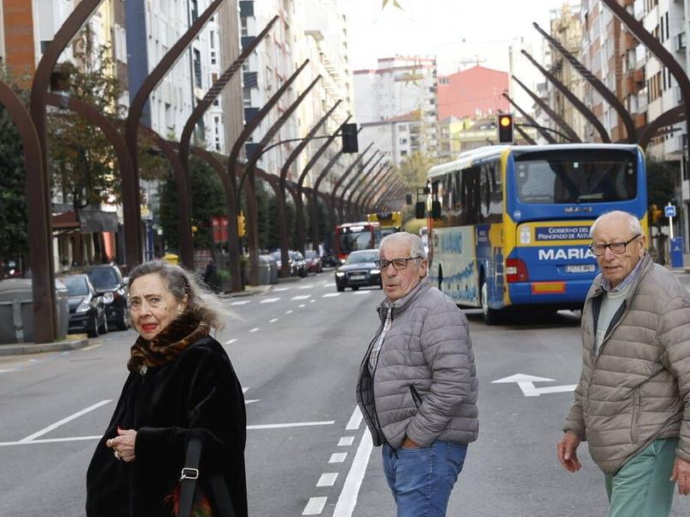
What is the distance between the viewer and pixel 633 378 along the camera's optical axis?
7188 mm

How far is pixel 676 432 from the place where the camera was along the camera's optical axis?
7.20m

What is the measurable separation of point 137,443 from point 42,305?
34.6m

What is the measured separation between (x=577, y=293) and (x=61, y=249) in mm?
44782

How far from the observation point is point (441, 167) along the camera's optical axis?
142ft

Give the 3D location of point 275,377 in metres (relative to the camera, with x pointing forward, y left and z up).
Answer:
(26.05, 0.88, -1.51)

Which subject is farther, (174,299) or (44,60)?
(44,60)

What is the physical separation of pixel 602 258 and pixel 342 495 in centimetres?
657

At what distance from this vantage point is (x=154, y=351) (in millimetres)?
6031

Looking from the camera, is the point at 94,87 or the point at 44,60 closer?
the point at 44,60

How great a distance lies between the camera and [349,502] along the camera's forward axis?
13.1m

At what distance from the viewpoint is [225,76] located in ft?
188

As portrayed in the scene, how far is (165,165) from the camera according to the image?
74481mm

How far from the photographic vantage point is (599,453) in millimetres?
7246

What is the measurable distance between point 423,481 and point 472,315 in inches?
1477

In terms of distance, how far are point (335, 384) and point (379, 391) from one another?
649 inches

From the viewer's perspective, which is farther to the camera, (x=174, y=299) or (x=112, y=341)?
(x=112, y=341)

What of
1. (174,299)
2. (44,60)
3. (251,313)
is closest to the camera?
(174,299)

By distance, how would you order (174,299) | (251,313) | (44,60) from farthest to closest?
1. (251,313)
2. (44,60)
3. (174,299)

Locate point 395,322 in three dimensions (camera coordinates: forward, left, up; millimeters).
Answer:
(7957, -196, -249)

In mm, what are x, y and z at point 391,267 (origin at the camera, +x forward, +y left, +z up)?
(7903, -178, -35)

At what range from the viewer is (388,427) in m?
7.90

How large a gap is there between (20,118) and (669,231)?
37873mm
